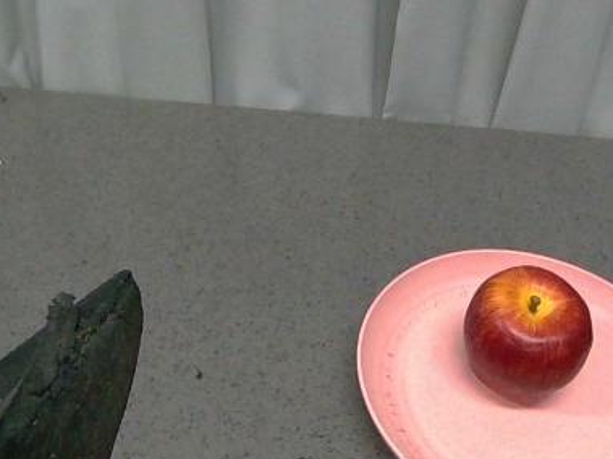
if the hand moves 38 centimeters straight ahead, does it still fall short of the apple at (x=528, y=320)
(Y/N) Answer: N
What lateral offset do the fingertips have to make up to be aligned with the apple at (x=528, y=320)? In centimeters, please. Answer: right 10.2
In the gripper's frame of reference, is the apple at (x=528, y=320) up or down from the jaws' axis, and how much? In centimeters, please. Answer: down 20.6
